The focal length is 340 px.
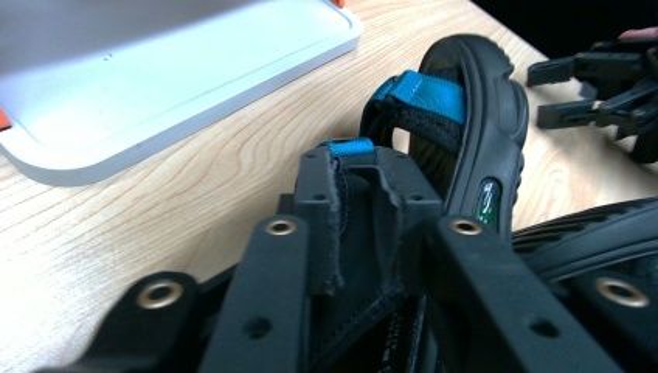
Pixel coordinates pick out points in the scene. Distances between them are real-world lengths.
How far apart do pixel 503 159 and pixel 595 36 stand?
502 millimetres

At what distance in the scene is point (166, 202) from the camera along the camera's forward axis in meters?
0.15

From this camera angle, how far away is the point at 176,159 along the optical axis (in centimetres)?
16.1

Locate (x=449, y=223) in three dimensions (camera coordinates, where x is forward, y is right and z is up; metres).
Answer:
(0.078, 0.028, -0.008)

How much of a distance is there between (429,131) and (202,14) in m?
0.16

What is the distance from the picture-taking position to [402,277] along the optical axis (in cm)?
8.7

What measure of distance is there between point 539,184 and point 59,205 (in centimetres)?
30.1

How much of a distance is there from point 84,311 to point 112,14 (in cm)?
15.8

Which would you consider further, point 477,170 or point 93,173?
point 93,173

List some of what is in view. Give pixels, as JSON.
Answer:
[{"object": "sandal", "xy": [464, 132]}]

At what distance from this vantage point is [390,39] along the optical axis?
0.30m

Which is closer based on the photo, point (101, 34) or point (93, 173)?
point (93, 173)

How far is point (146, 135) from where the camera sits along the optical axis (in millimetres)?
150

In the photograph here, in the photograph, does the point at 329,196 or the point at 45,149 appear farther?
the point at 45,149

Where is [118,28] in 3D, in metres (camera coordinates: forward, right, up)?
(0.180, -0.114, 0.085)

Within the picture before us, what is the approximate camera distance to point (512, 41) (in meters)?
0.42

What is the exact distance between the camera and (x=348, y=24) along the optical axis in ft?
0.87

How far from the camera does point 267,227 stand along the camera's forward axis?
77 millimetres
